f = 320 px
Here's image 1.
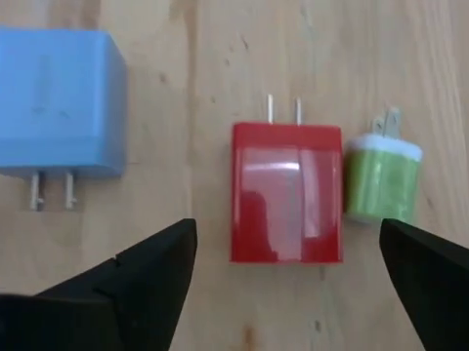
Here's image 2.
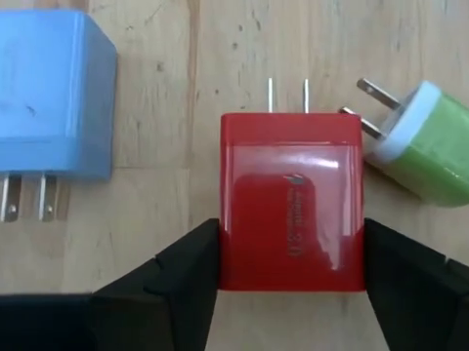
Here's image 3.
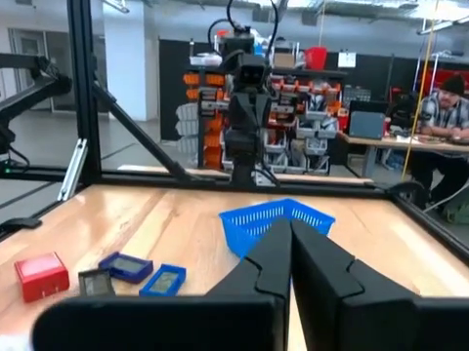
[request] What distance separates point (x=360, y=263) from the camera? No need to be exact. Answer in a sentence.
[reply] The camera is separated from point (x=360, y=263) by 3in.
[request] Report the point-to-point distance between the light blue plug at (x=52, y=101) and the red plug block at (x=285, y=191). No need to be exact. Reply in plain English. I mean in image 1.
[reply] Straight-line distance, the light blue plug at (x=52, y=101) to the red plug block at (x=285, y=191): 4in.
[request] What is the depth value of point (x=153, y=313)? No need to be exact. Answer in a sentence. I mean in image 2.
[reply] The photo places point (x=153, y=313) at a depth of 2in.
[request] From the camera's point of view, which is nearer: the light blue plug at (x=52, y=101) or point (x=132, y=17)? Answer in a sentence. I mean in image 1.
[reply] Of the light blue plug at (x=52, y=101) and point (x=132, y=17), the lower depth value goes to the light blue plug at (x=52, y=101).
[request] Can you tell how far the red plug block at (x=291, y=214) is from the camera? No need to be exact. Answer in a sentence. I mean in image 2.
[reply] The camera's distance to the red plug block at (x=291, y=214) comes out to 4in.
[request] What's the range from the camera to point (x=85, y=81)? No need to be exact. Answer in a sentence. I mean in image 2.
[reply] The depth of point (x=85, y=81) is 4in.
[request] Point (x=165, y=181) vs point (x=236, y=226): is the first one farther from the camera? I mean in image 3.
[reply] yes
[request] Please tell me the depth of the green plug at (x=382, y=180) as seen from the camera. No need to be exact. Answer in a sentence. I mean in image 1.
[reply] Along the camera's viewing axis, the green plug at (x=382, y=180) is 5in out.
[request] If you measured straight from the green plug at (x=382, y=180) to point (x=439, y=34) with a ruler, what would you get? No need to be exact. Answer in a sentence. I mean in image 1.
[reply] Point (x=439, y=34) lies at a distance from the green plug at (x=382, y=180) of about 4in.
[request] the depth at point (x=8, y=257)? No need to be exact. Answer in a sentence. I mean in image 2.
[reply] The distance from the camera to point (x=8, y=257) is 5in.
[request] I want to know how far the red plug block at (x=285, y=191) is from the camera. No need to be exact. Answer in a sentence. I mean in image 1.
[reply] The red plug block at (x=285, y=191) appears at a camera distance of 5in.
